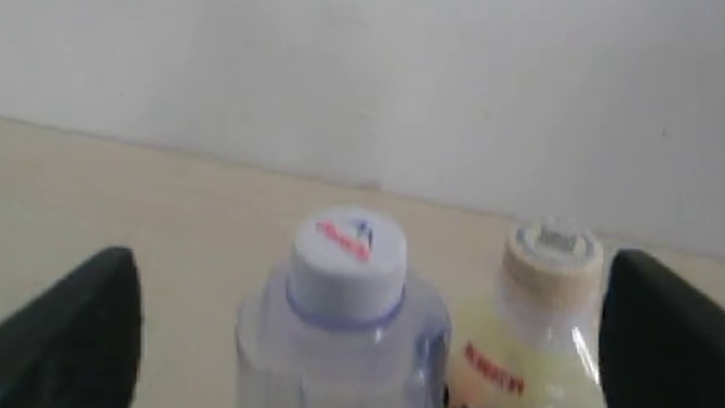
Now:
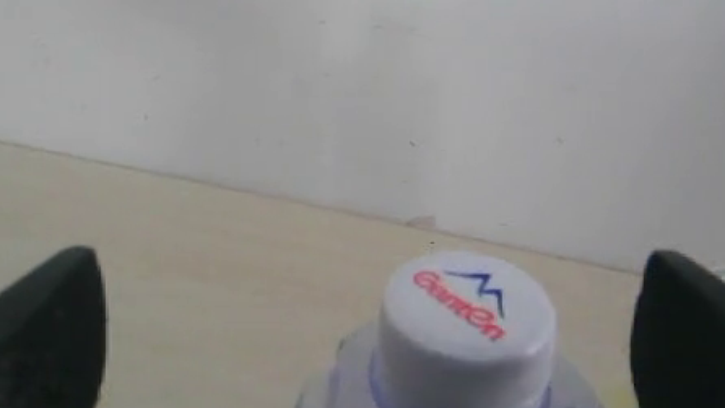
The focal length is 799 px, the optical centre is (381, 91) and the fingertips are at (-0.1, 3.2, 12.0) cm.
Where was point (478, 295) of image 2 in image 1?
[356, 236]
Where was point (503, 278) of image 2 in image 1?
[374, 225]
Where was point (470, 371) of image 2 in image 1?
[346, 281]
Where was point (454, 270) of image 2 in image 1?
[343, 220]
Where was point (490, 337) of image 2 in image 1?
[360, 261]
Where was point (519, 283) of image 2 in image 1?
[385, 228]
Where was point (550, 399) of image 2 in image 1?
[404, 299]
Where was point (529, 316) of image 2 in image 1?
[387, 248]
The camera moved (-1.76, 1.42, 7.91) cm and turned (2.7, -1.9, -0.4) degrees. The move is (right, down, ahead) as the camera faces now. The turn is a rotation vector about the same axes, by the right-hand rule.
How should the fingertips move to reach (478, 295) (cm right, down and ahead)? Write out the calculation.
Match in image 1: (356, 236)
Lens distortion: small
With the camera's turn undone = (356, 236) rotated by (-2.7, 1.9, 0.4) degrees = (381, 275)
Disparity in x = 381 - 478 = -97 px
Pixels from centre = 381 - 381 = 0 px
Depth = (focal length * move right - pixels from centre * move ahead) / disparity = (799 * (-1.76) - 0 * 7.91) / (-97) = (-1406.24 - 0) / (-97) = -1406.24 / (-97) = 14.5 cm
Right of the camera = (x - centre x) * depth / focal length = (478 - 381) * 14.5 / 799 = 1.8 cm
Down from the camera = (y - centre y) * depth / focal length = (295 - 91) * 14.5 / 799 = 3.7 cm
From the fingertips = (right, down, depth) - fingertips = (1.8, 3.7, 14.5) - (-0.1, 3.2, 12.0) = (1.9, 0.5, 2.5) cm
Between the fingers? no
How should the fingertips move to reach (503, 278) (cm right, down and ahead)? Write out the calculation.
Match in image 1: (374, 225)
Lens distortion: small
With the camera's turn undone = (374, 225) rotated by (-2.7, 1.9, 0.4) degrees = (399, 264)
Disparity in x = 399 - 503 = -104 px
Pixels from centre = 399 - 381 = 18 px
Depth = (focal length * move right - pixels from centre * move ahead) / disparity = (799 * (-1.76) - 18 * 7.91) / (-104) = (-1406.24 - 142.38) / (-104) = -1548.62 / (-104) = 14.9 cm
Right of the camera = (x - centre x) * depth / focal length = (503 - 381) * 14.9 / 799 = 2.3 cm
Down from the camera = (y - centre y) * depth / focal length = (278 - 91) * 14.9 / 799 = 3.5 cm
From the fingertips = (right, down, depth) - fingertips = (2.3, 3.5, 14.9) - (-0.1, 3.2, 12.0) = (2.4, 0.3, 2.9) cm
Between the fingers? no
